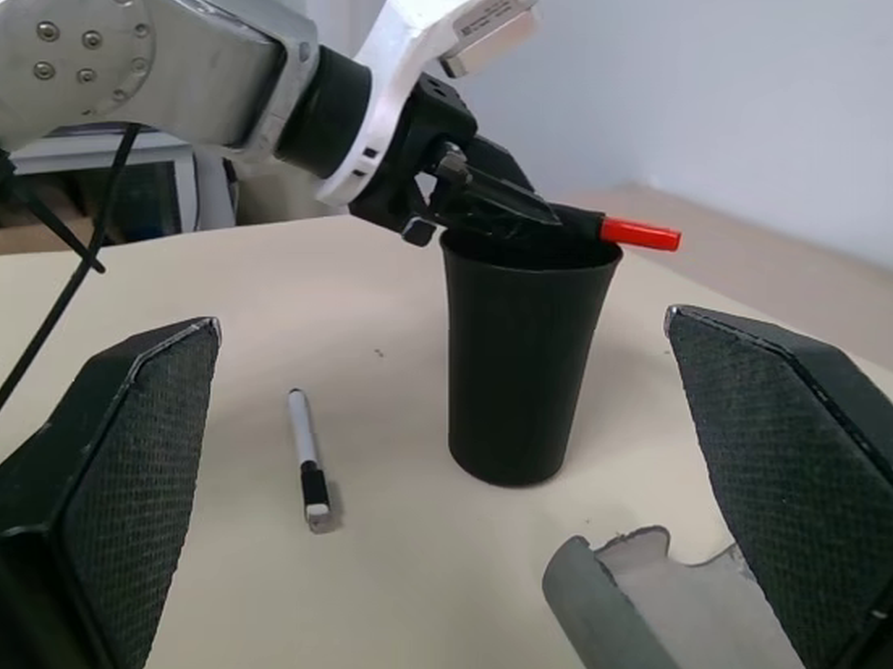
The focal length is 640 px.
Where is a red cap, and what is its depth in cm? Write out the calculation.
Position in the image: (623, 231)
Opposite edges: (600, 228), (680, 241)
Span in pixels = √((680 - 600)² + (241 - 228)²) = 81 px
Real span ≈ 3.4 cm
Depth = focal length · real span / span in pixels = 640 · 3.4 / 81 = 26.9 cm
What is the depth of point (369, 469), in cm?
31.8
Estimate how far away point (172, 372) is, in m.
0.08
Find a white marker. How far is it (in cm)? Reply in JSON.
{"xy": [314, 485], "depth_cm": 29.1}
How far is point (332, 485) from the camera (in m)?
0.31
